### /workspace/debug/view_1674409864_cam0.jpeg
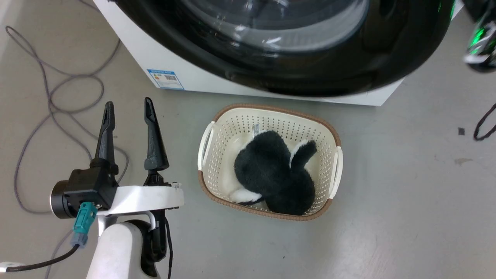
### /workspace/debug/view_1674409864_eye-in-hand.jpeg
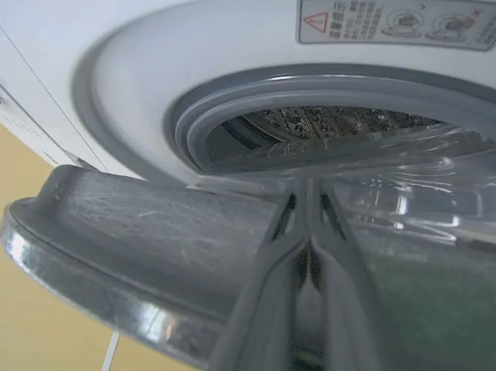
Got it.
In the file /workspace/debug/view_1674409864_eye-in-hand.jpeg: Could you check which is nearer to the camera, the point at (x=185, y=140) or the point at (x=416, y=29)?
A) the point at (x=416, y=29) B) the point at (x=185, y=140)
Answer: A
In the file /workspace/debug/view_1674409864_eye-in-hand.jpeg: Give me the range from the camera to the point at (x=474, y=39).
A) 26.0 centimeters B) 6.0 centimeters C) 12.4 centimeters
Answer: C
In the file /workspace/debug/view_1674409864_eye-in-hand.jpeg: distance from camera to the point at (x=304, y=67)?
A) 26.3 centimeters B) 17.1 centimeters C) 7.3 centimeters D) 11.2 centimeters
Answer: B
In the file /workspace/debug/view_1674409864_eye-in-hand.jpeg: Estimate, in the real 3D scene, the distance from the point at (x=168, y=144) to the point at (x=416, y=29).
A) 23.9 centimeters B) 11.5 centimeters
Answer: A
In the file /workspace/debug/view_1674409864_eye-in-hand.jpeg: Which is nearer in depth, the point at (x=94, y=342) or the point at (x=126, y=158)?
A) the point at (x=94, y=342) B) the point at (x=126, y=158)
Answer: B
